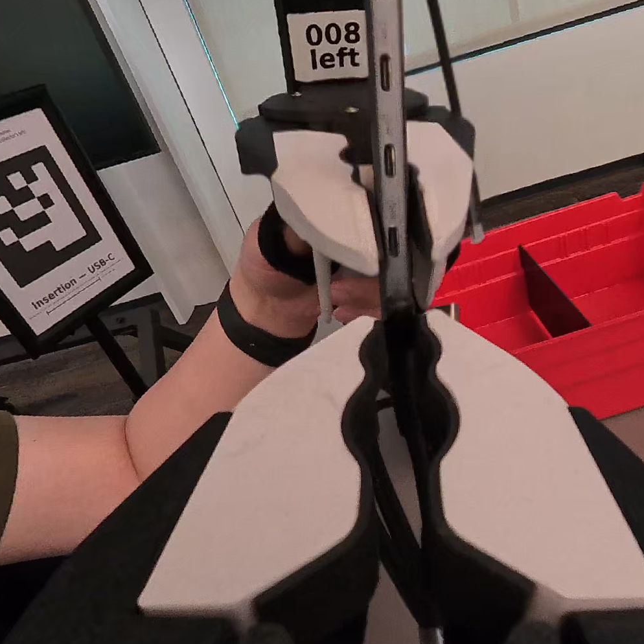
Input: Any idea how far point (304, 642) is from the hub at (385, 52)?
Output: 11.8 centimetres.
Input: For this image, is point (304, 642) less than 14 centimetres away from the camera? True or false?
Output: True.
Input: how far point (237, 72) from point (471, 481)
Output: 294.7 centimetres.
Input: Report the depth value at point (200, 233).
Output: 279.7 centimetres.
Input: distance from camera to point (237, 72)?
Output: 272.6 centimetres.
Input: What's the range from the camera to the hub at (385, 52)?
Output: 12.2 centimetres.
